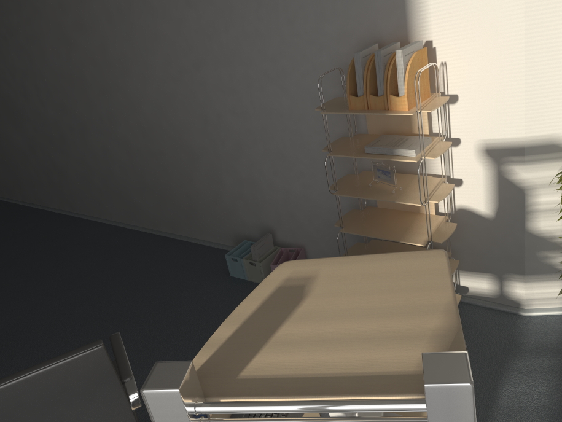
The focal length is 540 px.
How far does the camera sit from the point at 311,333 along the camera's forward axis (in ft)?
3.67

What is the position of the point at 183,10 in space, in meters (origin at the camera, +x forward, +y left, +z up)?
(3.83, 0.69, 1.41)

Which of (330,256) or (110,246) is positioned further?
(110,246)

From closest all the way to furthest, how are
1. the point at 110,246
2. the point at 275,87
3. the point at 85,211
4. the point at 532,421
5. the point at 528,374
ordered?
1. the point at 532,421
2. the point at 528,374
3. the point at 275,87
4. the point at 110,246
5. the point at 85,211

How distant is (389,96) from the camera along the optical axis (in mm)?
2750

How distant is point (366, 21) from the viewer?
9.99ft

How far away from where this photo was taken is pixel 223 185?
14.5ft

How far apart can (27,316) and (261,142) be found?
2.34 m

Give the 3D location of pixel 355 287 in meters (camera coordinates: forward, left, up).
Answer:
(1.24, -0.17, -0.17)

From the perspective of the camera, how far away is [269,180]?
408 centimetres

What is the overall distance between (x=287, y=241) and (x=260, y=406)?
3.33 metres

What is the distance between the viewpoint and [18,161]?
6.48 metres

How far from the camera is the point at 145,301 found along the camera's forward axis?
4218mm

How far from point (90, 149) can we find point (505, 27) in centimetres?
407

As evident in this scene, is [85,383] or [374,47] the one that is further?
[374,47]

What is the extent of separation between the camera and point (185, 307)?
4.04 metres

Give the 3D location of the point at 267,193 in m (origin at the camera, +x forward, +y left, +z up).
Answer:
(4.15, 0.10, 0.14)

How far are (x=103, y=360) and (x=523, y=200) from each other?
2.28 metres

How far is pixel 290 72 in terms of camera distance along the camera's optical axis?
3.52 m

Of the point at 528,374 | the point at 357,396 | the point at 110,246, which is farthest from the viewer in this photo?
the point at 110,246

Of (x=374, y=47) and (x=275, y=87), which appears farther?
(x=275, y=87)

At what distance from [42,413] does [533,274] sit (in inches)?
103

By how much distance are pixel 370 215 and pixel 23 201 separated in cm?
517
